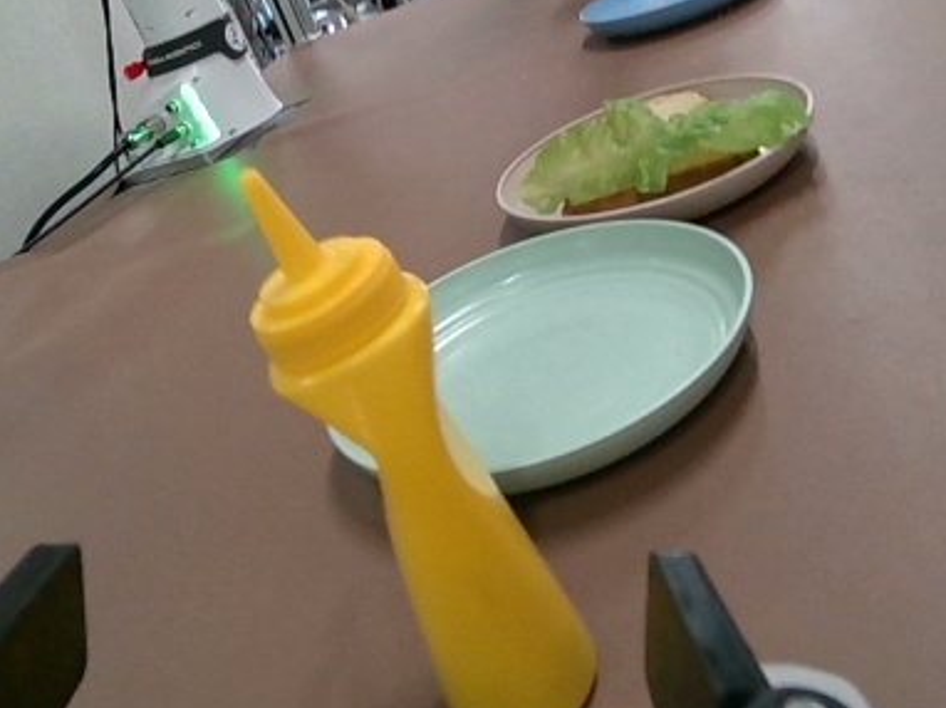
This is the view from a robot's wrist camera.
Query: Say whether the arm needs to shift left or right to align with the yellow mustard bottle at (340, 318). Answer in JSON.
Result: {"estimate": "left"}
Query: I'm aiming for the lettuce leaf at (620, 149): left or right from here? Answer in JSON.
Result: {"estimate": "right"}
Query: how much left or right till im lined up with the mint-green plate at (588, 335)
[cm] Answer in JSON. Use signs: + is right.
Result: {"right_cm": 8.4}
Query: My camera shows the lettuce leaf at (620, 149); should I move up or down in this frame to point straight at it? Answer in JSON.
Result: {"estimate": "up"}
